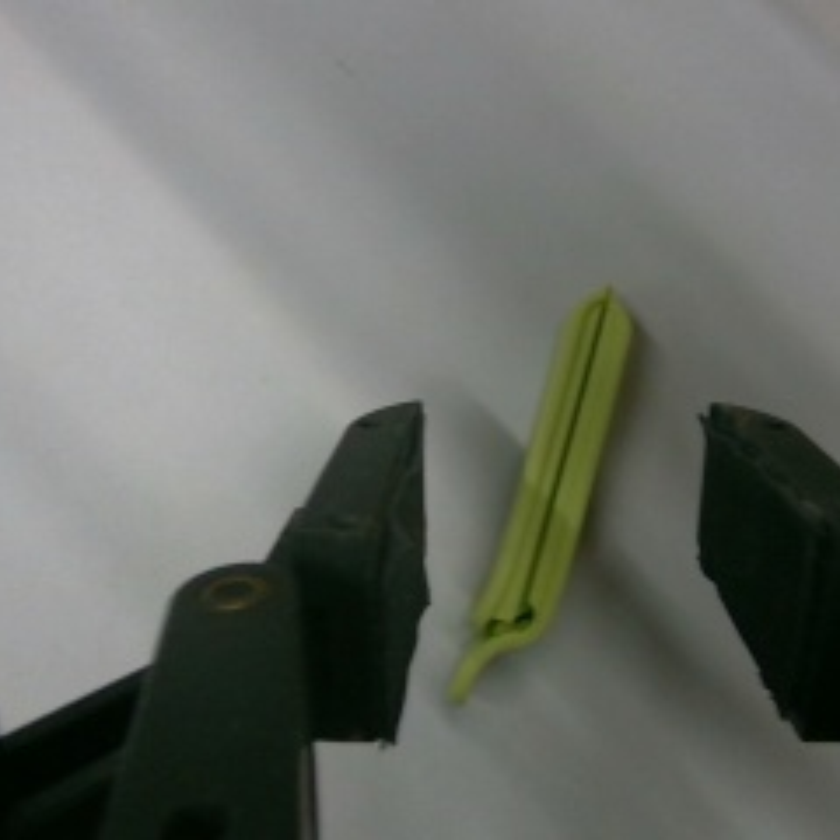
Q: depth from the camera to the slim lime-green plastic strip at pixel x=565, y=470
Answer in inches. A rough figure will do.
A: About 5 in from the camera.
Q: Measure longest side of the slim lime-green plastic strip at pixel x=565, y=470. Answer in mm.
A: My estimate is 57 mm.
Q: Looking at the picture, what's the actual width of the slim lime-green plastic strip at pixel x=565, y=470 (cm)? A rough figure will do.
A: About 1 cm.
